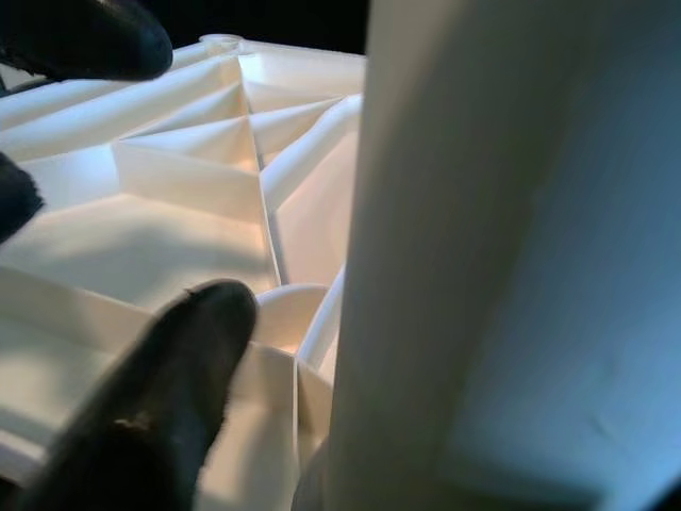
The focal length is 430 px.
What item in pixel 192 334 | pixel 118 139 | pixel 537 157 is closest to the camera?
pixel 537 157

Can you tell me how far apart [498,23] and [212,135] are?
0.22 meters

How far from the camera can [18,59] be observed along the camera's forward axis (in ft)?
0.29

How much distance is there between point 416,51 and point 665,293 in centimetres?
3.2

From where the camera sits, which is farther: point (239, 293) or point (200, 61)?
point (200, 61)

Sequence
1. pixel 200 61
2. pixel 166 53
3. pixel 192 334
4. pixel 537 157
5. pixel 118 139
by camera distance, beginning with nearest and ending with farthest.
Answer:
pixel 537 157, pixel 192 334, pixel 166 53, pixel 118 139, pixel 200 61

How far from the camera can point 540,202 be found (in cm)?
3.7

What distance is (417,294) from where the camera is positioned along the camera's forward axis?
52 millimetres

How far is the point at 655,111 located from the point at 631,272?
0.047 ft

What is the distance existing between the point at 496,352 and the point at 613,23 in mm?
36

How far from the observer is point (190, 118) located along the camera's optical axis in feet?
0.81

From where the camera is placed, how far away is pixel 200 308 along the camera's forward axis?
0.08 metres

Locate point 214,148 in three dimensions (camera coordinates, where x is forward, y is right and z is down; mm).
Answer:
(232, -70, -57)

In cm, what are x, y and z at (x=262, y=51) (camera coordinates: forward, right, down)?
(38.5, -7.3, -18.3)

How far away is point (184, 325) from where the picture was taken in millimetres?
70

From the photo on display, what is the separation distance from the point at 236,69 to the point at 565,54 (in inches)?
12.99

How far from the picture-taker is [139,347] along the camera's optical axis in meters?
0.07

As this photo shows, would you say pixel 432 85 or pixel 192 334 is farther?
pixel 192 334

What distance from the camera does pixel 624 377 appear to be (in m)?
0.05

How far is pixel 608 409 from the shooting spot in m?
0.05

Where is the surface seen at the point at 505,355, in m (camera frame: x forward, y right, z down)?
(0.052, 0.020, 0.013)

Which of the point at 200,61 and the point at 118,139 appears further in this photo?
the point at 200,61
